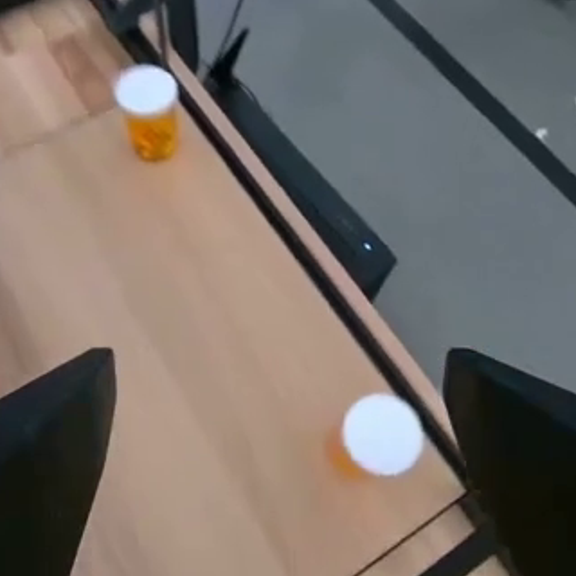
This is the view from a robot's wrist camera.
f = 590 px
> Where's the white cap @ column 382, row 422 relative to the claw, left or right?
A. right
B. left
A
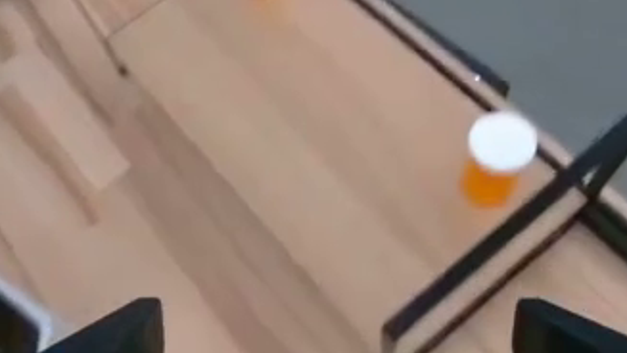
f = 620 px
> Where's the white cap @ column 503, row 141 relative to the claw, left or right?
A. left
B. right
B
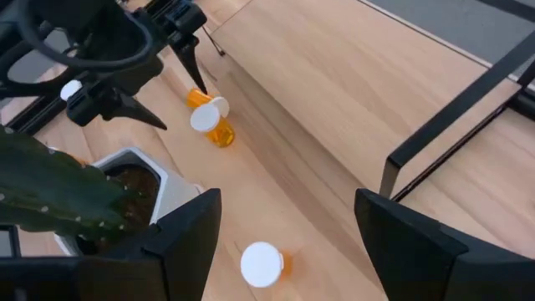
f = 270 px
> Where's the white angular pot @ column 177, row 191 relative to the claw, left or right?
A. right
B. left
B
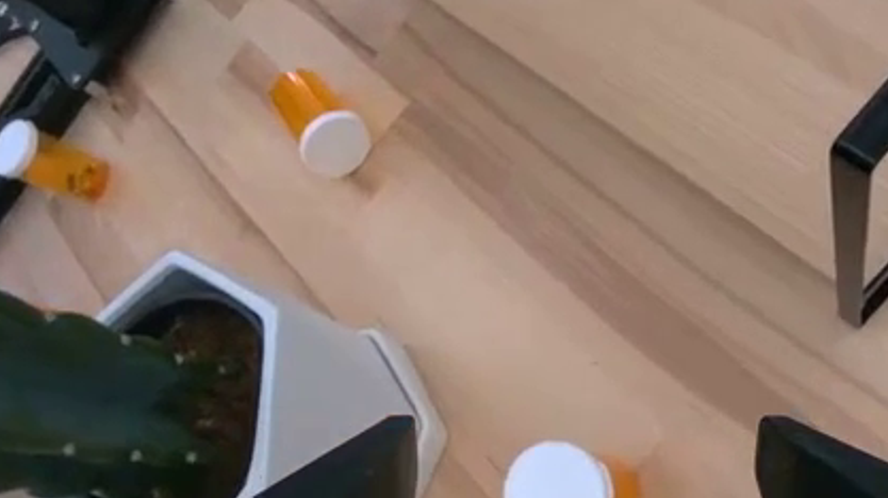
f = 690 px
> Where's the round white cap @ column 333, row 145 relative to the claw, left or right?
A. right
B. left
B
